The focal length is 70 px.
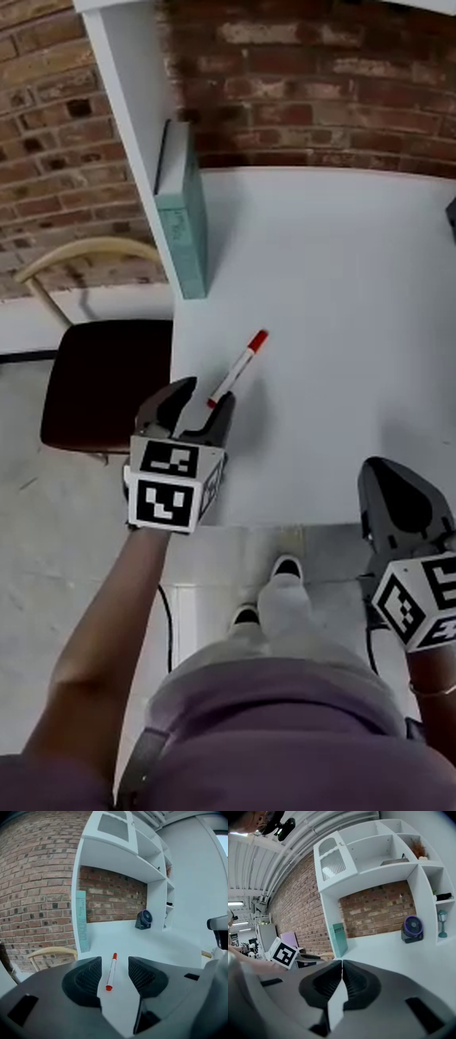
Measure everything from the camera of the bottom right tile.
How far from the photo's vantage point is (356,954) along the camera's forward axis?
0.461 meters

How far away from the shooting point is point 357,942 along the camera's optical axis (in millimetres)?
622

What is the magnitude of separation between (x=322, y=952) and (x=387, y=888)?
1135mm

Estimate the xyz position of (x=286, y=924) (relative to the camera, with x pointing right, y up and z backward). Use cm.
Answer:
(-126.3, 2.1, -129.5)

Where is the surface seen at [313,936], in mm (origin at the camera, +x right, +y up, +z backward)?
(-428, -177, -963)

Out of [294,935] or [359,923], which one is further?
[294,935]

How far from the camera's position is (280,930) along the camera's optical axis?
1.536m

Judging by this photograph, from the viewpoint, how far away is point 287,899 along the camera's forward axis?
47.35 inches

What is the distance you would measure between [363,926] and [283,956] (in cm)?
65.1

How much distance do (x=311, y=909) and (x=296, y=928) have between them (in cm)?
53.7

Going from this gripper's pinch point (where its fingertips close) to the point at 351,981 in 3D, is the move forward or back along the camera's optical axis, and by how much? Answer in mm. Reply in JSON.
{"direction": "back", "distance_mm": 32}

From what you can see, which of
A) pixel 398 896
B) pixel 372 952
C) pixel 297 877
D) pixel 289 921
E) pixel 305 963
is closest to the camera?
pixel 305 963

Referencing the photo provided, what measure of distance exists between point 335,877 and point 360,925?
19.11 inches

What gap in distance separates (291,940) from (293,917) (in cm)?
44.2

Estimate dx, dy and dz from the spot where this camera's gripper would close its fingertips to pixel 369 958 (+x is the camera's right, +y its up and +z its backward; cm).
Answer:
(17.2, -15.0, -25.9)

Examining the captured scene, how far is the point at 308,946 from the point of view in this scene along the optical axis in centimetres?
105.1

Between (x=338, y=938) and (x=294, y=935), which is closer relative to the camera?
(x=338, y=938)

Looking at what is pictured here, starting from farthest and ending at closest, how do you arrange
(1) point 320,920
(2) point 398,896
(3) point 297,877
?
(3) point 297,877 > (1) point 320,920 > (2) point 398,896

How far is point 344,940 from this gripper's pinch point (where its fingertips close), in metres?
0.467

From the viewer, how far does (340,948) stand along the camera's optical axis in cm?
48.9

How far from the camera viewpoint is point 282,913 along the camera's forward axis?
4.503 feet

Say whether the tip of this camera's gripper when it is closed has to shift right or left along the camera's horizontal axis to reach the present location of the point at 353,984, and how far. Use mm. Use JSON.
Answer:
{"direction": "right", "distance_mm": 21}

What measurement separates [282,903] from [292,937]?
3.345ft

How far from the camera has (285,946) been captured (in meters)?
0.152

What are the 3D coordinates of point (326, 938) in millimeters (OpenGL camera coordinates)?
(-212, -181, -873)

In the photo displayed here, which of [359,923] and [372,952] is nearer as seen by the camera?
[372,952]

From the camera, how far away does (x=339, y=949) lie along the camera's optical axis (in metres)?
0.468
